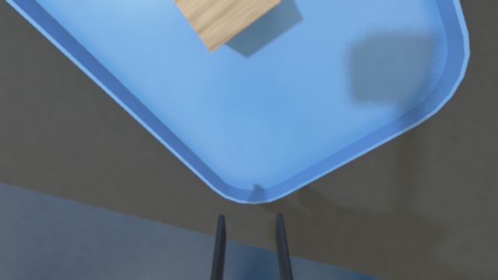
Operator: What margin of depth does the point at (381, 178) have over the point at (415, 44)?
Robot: approximately 2 in
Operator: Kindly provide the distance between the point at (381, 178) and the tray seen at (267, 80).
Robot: approximately 5 in
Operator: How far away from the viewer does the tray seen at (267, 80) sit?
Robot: approximately 6 in
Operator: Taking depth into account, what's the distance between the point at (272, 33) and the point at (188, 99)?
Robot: approximately 3 in
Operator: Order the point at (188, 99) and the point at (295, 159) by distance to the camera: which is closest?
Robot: the point at (188, 99)
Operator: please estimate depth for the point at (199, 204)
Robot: approximately 8 in
